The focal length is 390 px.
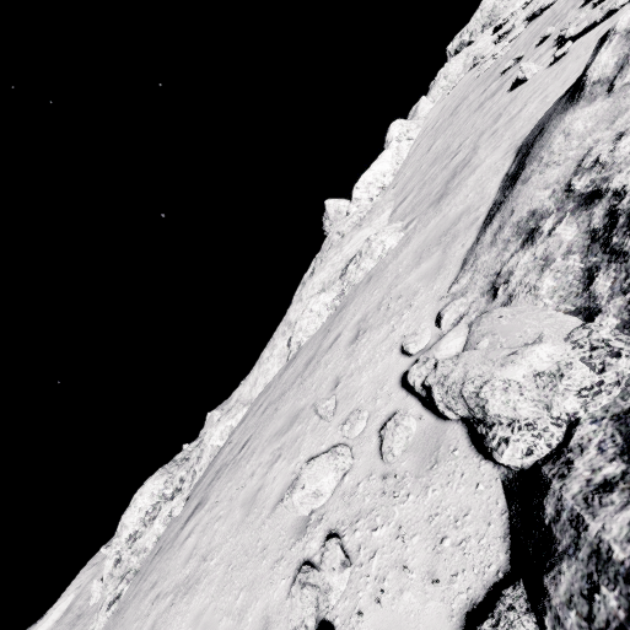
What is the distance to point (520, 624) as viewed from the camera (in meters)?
2.87

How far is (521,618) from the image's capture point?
9.50 ft

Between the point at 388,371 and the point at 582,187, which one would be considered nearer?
the point at 582,187

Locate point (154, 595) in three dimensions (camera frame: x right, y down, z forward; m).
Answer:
(-3.51, 6.08, 8.35)

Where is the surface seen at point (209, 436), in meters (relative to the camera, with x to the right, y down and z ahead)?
(-4.27, 4.89, 15.58)

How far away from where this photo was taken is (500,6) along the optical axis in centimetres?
5609

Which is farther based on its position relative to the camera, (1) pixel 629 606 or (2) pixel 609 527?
(2) pixel 609 527

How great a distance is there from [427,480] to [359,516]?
3.37ft

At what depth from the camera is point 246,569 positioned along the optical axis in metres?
6.00

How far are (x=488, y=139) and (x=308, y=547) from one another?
11.7 m

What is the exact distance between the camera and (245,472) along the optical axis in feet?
28.9

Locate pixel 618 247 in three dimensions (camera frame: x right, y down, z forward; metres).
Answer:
(2.97, -0.67, 4.08)

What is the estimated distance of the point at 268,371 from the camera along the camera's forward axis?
48.8ft

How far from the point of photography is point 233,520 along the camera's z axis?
757cm

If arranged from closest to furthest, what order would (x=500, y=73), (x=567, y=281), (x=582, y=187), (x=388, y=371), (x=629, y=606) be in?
(x=629, y=606) < (x=567, y=281) < (x=582, y=187) < (x=388, y=371) < (x=500, y=73)

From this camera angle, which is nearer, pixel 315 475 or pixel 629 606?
pixel 629 606

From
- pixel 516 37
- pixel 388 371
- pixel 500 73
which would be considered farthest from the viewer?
pixel 516 37

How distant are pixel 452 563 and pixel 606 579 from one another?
154 centimetres

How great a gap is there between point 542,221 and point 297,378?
6765 millimetres

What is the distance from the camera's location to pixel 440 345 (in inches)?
216

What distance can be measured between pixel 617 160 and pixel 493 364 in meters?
2.95

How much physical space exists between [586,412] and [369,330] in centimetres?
527

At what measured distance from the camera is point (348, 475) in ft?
18.4
